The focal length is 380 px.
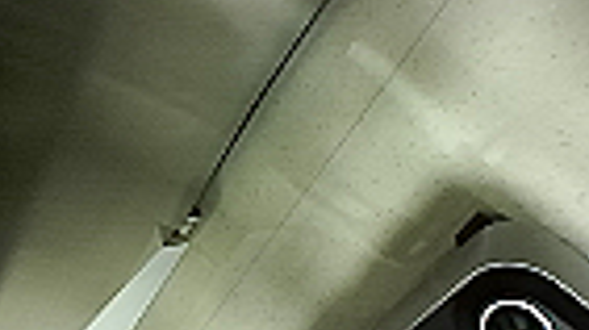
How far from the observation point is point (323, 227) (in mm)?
755

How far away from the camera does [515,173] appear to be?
1.921 ft

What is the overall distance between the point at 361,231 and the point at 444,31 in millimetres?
383

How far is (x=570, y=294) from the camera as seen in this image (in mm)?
324

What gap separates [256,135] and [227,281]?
0.353 metres

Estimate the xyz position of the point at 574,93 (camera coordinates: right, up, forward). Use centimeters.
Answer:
(41.8, 10.6, 55.2)

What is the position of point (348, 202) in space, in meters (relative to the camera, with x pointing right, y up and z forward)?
(0.104, -0.072, 0.721)

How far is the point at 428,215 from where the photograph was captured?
0.658 meters

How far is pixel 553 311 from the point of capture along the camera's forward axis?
0.329 metres

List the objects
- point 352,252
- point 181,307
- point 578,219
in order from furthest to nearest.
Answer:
point 181,307 > point 352,252 > point 578,219

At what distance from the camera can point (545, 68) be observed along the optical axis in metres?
0.564

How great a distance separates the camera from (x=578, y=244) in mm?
544

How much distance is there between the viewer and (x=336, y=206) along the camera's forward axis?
73.5 cm

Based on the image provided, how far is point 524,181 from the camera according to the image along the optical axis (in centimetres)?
58.1

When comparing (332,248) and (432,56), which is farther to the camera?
(332,248)

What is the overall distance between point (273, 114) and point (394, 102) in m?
0.246

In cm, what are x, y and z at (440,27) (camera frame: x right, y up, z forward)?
(24.4, 23.1, 62.2)

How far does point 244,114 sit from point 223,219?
283 mm

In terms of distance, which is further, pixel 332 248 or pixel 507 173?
pixel 332 248

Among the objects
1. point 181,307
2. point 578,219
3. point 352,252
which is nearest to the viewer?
point 578,219

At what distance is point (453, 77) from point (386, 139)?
15.1 cm

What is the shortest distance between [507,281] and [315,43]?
0.527m

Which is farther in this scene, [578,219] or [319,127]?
[319,127]
